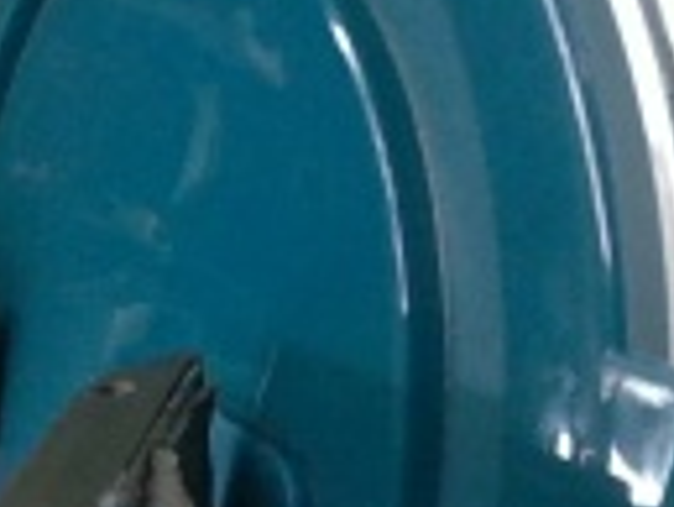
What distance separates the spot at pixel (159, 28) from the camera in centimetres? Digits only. 12.2
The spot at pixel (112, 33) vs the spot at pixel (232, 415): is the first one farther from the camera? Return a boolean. true
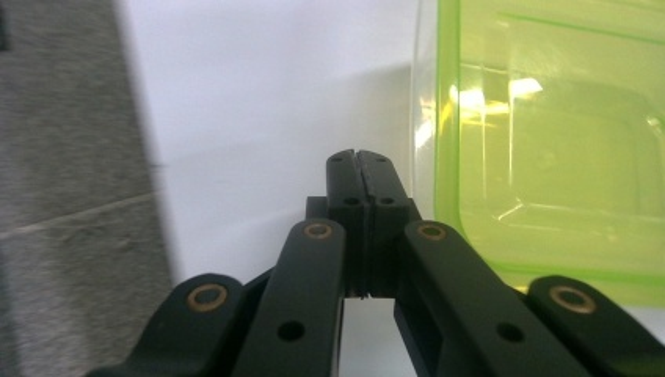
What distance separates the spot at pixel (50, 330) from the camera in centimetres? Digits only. 69.8
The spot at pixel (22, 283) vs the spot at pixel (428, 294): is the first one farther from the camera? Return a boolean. true
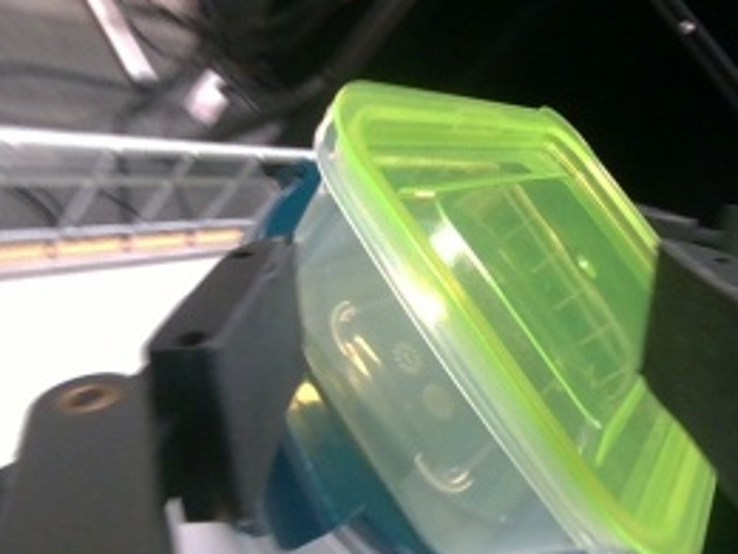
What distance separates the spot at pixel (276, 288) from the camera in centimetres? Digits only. 9.9
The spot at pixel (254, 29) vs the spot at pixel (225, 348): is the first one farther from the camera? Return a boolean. true
